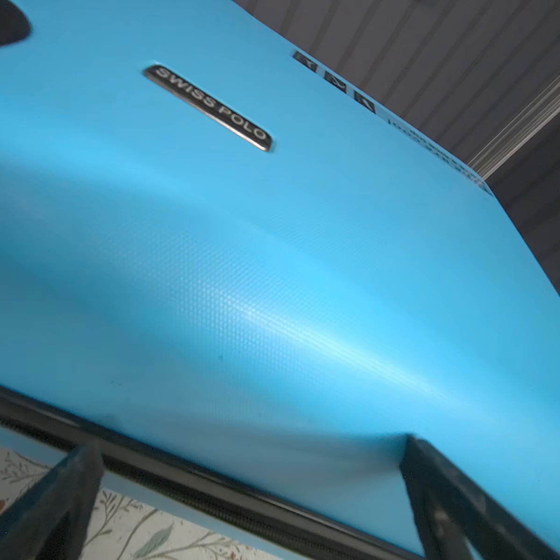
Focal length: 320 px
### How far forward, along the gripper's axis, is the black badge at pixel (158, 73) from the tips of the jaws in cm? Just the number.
7.9

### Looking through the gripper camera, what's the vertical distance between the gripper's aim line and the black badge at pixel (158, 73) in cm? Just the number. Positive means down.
-10.0

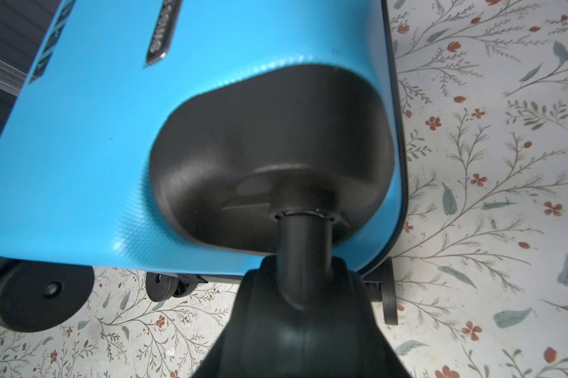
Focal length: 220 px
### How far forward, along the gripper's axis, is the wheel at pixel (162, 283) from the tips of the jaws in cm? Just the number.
14.9

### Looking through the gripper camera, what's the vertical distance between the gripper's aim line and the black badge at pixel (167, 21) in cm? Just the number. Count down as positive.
-10.7

